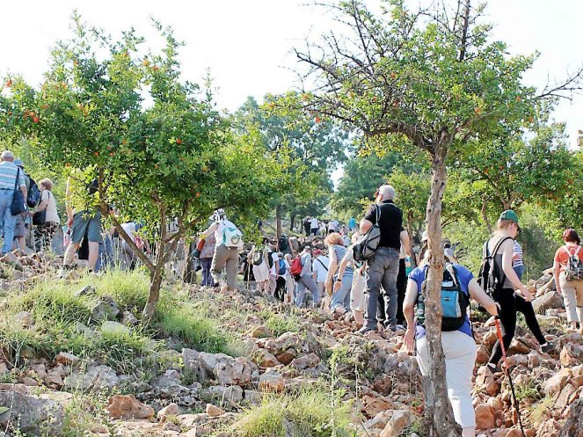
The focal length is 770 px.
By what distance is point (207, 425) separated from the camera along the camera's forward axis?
5318 mm

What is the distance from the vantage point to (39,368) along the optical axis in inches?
243

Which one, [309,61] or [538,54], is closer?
[309,61]

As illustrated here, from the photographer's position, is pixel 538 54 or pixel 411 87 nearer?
pixel 411 87

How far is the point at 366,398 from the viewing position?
264 inches

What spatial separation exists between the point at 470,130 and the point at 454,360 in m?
1.81

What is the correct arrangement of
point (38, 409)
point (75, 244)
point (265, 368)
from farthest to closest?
point (75, 244) > point (265, 368) > point (38, 409)

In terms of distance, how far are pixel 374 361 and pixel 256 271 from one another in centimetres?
696

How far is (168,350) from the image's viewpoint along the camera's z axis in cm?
703

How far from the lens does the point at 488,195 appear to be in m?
15.0

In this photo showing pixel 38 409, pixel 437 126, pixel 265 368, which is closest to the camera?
pixel 38 409

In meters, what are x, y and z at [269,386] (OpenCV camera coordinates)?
(-0.18, 1.40, 6.38)

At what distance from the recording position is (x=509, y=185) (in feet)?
45.6

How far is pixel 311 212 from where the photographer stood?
49329mm

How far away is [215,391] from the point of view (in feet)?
20.4

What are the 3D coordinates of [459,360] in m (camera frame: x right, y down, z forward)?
(1.21, 1.02, 5.46)

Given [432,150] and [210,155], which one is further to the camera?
[210,155]

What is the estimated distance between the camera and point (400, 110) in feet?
18.7

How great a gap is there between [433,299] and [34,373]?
314 cm

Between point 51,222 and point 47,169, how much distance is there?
3971 mm

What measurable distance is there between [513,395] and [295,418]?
1945 mm

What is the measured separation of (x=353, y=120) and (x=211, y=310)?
3.99 metres

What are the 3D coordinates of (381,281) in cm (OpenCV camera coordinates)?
(106, 75, 904)
